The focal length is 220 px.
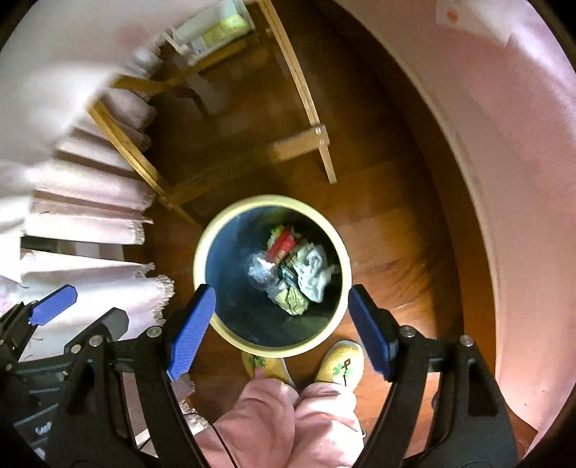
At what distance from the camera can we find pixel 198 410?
67.0cm

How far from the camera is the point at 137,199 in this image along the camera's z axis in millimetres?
672

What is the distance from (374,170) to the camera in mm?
542

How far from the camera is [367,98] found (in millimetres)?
557

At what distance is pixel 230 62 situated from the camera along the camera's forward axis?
0.73 metres

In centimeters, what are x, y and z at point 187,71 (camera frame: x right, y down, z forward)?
(-35.6, -59.1, 59.4)

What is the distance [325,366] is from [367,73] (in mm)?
907

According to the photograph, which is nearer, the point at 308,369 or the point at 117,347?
the point at 117,347

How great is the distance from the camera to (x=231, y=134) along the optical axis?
700mm

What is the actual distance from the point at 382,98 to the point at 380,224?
1.307 ft

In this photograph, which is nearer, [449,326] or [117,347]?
[117,347]

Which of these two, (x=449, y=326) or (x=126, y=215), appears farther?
(x=126, y=215)

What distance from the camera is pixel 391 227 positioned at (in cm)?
52.0

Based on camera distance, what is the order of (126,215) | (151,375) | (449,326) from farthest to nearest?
(126,215) > (449,326) > (151,375)

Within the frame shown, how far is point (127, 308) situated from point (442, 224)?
3.044 ft

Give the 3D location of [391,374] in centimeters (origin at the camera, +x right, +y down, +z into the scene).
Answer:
(4.1, 5.5, 6.6)

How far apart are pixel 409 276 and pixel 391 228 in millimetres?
133

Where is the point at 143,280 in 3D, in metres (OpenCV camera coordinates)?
(-0.469, 0.155, 0.619)

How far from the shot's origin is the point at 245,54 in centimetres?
71.8

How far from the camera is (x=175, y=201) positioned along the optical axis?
547 millimetres

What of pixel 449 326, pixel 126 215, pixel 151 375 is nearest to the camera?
pixel 151 375

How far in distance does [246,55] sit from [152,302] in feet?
3.39

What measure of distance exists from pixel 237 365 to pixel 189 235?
464 mm
